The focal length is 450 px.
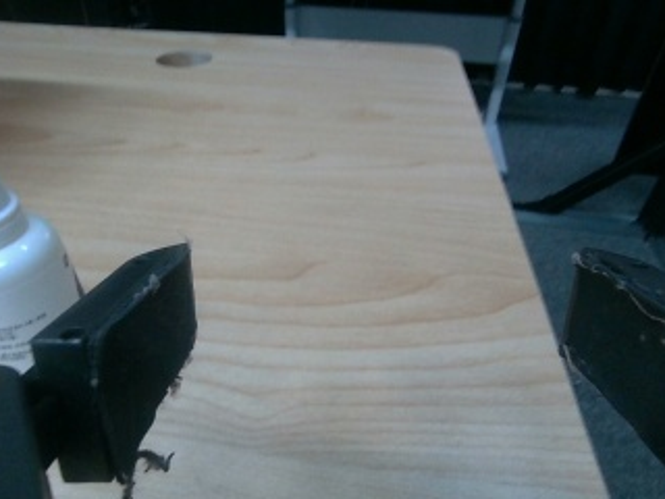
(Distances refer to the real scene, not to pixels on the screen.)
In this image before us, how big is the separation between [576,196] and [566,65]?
0.823 meters

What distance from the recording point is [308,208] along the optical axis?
226 millimetres

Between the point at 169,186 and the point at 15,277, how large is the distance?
0.131 metres

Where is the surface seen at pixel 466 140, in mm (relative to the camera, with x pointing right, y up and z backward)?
(87, 71, -293)

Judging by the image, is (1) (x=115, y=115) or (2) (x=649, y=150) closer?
(1) (x=115, y=115)

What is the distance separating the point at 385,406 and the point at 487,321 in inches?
2.21

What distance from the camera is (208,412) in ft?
0.454

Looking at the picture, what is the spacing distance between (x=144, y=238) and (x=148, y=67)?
245 millimetres

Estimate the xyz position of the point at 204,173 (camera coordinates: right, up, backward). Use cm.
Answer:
(-7.1, 4.2, -24.9)

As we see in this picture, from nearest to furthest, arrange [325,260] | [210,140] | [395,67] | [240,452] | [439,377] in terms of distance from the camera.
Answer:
[240,452]
[439,377]
[325,260]
[210,140]
[395,67]

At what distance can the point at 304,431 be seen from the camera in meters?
0.135

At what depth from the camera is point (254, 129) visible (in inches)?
11.61

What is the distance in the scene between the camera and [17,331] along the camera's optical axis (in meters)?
0.122

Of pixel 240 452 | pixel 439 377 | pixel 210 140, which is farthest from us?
pixel 210 140

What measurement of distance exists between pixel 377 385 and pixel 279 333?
40 mm

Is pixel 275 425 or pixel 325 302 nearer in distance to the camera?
pixel 275 425

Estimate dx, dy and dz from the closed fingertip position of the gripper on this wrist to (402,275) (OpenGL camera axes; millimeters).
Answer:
(20, -5, -78)

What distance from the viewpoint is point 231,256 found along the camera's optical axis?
0.196 meters

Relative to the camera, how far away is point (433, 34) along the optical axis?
1.374 meters

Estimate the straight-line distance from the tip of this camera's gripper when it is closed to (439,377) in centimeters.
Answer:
5.9

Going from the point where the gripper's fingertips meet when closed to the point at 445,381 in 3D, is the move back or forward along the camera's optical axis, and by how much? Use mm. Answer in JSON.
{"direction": "forward", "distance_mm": 38}

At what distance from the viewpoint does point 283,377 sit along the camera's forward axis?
0.149 meters

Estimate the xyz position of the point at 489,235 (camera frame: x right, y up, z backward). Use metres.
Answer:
(0.074, 0.006, -0.214)

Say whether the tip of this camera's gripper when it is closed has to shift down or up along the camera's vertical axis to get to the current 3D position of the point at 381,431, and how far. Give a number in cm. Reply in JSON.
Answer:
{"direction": "down", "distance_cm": 4.8}

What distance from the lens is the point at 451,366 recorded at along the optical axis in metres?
0.155

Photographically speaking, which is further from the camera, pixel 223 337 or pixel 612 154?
pixel 612 154

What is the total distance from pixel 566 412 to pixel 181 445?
0.118 m
